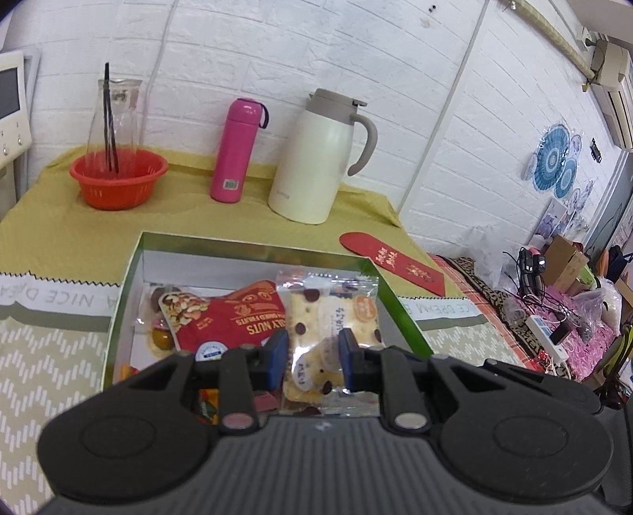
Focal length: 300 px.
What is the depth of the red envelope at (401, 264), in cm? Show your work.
True size ≈ 22.9 cm
Endpoints: (343, 234), (445, 288)
Size in the image = √((445 - 343)² + (288 - 234)²) = 115 px
Distance = focal length × true size / size in the image = 300 × 22.9 / 115 = 59.7 cm
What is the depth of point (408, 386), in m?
0.07
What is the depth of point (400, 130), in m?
0.66
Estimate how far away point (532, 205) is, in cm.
103.0
